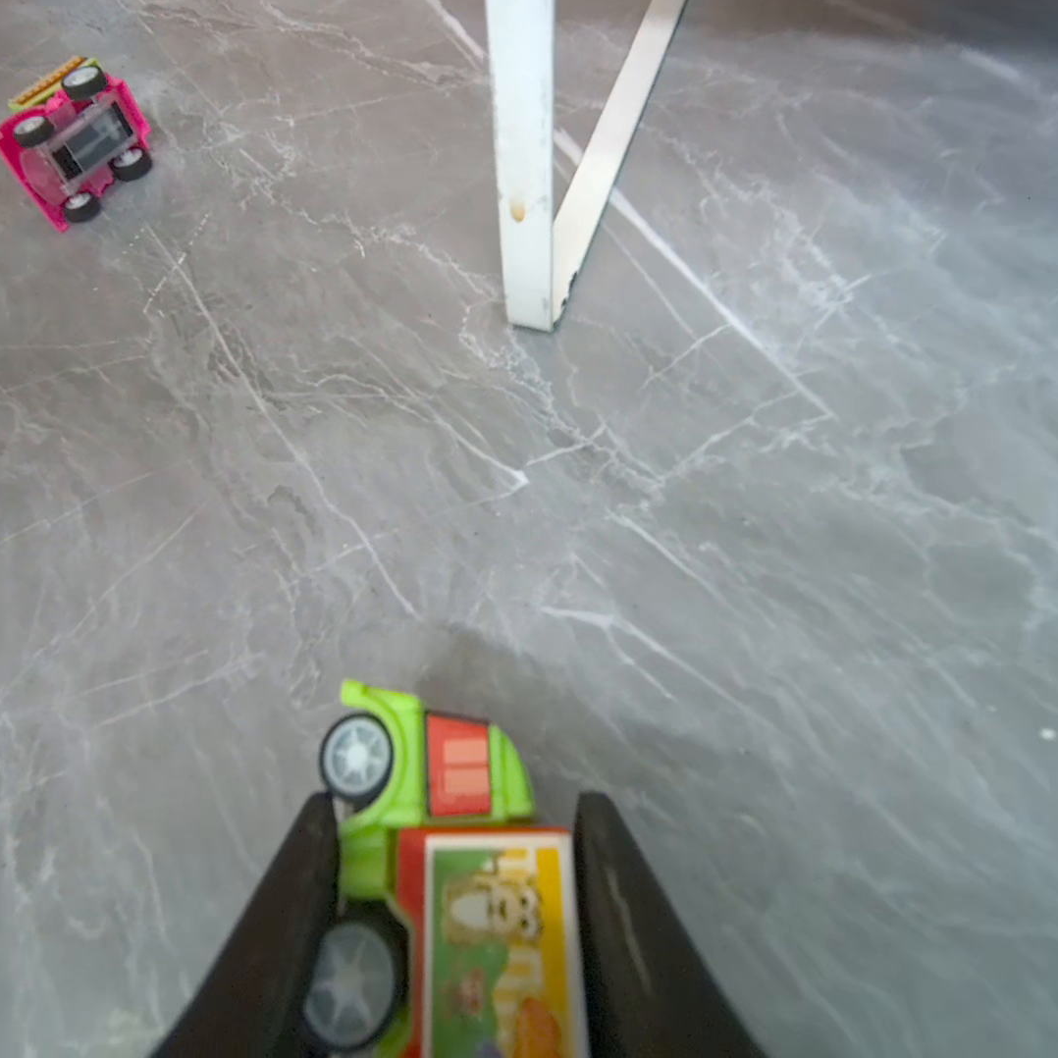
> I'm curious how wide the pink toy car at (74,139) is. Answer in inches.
About 1.7 inches across.
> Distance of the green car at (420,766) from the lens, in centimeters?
Approximately 9.1 centimeters.
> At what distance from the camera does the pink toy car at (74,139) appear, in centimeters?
Looks like 20.6 centimeters.
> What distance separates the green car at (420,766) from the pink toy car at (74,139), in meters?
Roughly 0.209 meters in a straight line.
